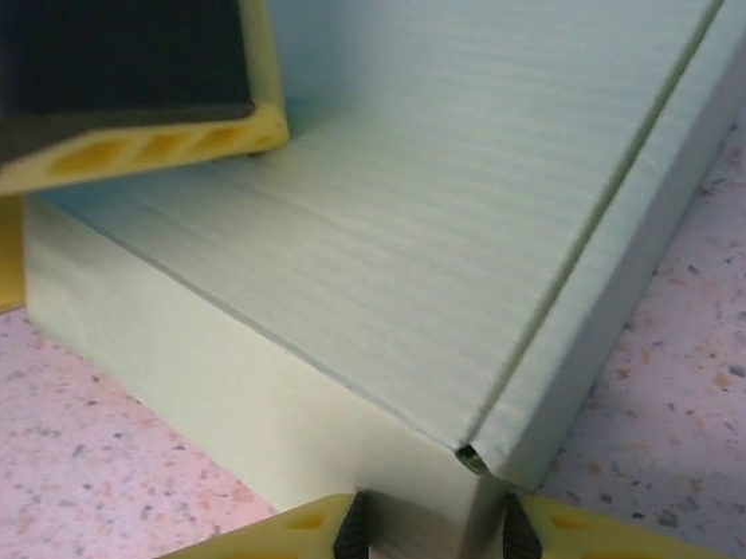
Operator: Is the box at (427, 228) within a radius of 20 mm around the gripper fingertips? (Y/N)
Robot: N
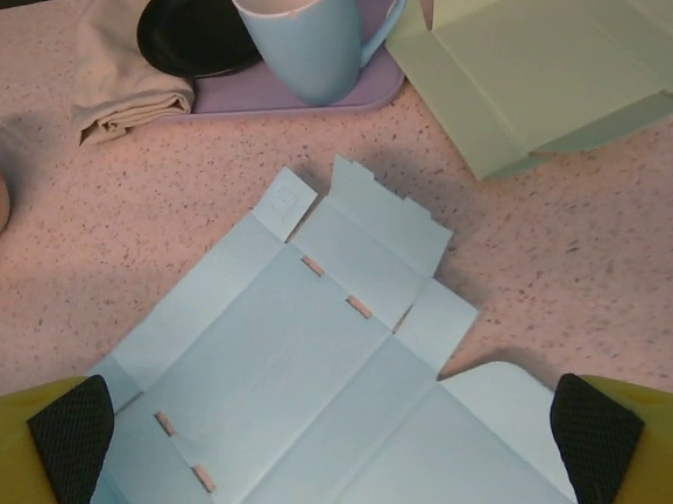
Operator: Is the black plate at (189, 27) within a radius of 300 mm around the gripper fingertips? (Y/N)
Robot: N
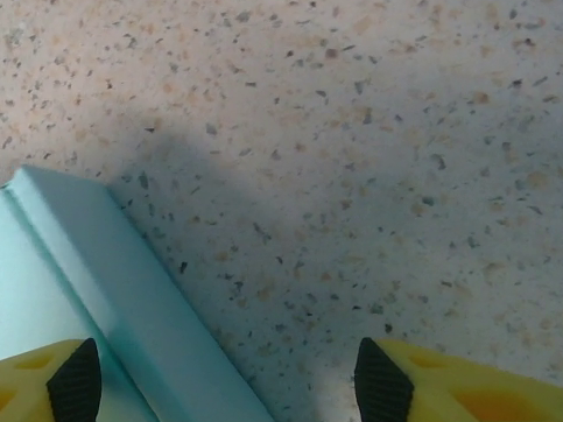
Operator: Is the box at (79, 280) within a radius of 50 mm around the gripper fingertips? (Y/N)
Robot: Y
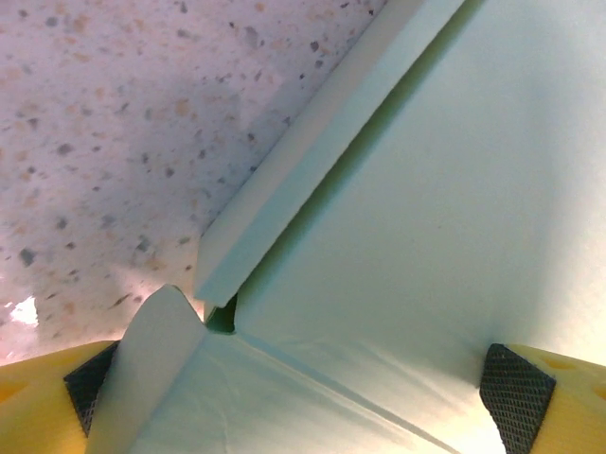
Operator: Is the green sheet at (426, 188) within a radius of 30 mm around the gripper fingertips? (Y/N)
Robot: N
